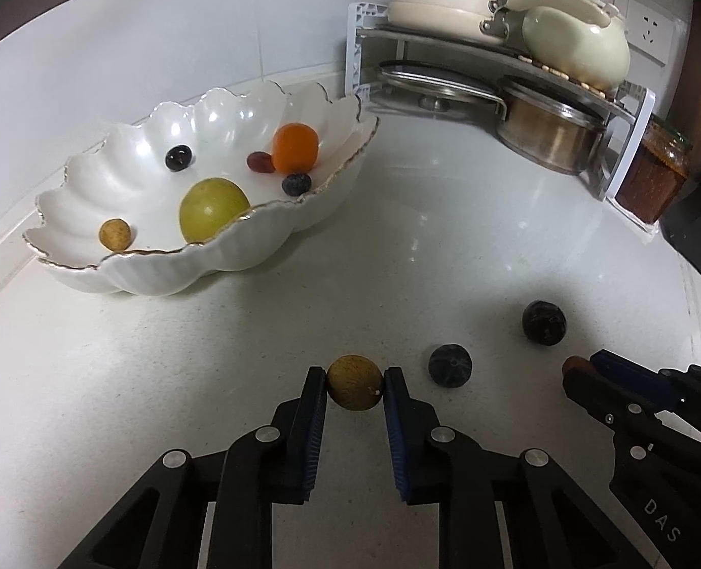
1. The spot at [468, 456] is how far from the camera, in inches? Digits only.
2.6
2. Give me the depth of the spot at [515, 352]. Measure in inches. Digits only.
6.4
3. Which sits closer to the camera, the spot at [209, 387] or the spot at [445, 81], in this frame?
spot at [209, 387]
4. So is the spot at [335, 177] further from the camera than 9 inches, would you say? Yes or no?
No.
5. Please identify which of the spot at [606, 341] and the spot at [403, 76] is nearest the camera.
spot at [606, 341]
